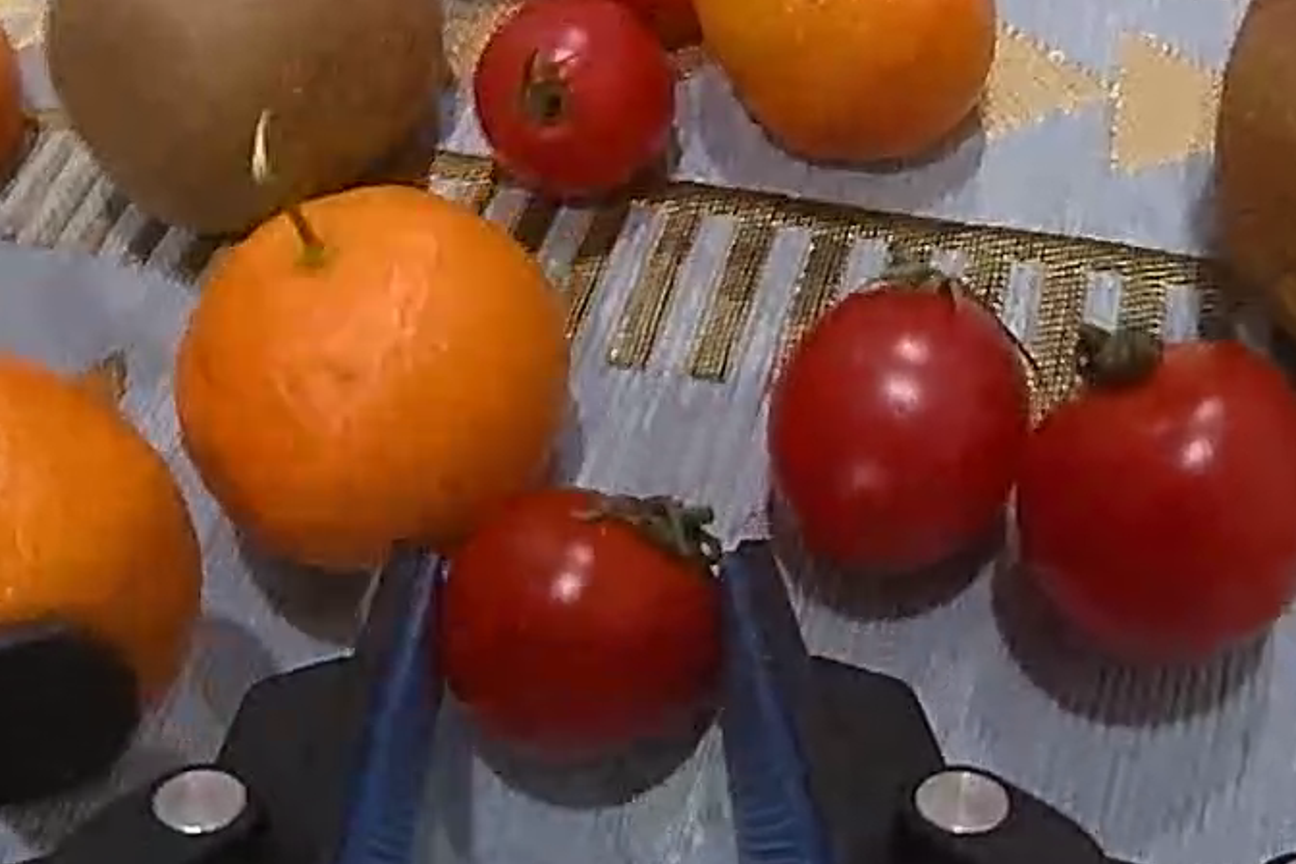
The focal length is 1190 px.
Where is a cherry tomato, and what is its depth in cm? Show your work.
Location: (583, 610)
Edges: (579, 488), (579, 756)
Size in the image = 756 - 488 = 268 px
Physical size ≈ 2.7 cm
Depth = focal length × physical size / size in the image = 1190 × 2.7 / 268 = 12.0 cm
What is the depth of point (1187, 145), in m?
0.153
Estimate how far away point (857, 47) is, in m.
0.142
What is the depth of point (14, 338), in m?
0.181
